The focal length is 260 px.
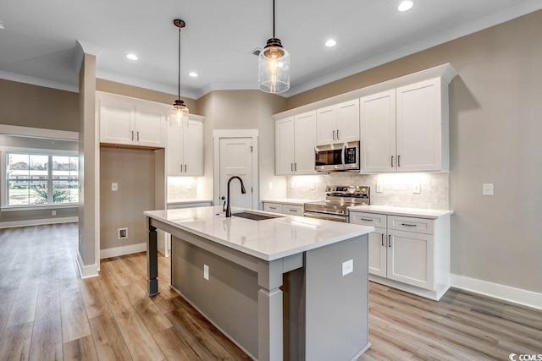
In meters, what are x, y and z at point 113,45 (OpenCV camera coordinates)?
(-2.08, -1.78, 3.41)

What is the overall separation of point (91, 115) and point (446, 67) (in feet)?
14.2

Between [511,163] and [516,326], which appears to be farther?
[511,163]

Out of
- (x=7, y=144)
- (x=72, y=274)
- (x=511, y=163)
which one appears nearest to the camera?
(x=511, y=163)

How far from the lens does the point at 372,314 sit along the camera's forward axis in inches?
97.7

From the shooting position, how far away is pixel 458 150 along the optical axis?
301 centimetres

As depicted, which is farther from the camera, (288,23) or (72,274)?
(72,274)

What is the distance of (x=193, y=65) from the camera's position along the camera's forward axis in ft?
13.2

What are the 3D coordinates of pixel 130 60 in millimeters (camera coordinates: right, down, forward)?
(-2071, -1777, 3830)

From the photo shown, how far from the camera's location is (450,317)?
2.38m

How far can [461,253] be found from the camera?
9.83 feet

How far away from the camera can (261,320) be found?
1403mm

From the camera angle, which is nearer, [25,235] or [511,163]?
[511,163]

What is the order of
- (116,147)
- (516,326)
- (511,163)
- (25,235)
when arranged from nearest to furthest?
(516,326)
(511,163)
(116,147)
(25,235)

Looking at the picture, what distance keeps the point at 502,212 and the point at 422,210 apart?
2.41ft

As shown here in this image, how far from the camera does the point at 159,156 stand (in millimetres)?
4703

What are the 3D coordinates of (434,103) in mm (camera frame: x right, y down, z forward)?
(1826, -859, 2889)

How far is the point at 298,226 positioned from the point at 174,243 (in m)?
1.70

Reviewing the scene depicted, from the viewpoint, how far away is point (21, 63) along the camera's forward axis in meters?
3.83

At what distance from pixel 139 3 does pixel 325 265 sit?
3.00 metres

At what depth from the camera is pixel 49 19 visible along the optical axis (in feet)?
9.29

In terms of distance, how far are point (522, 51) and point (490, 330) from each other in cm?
270

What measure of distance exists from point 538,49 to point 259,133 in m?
3.61
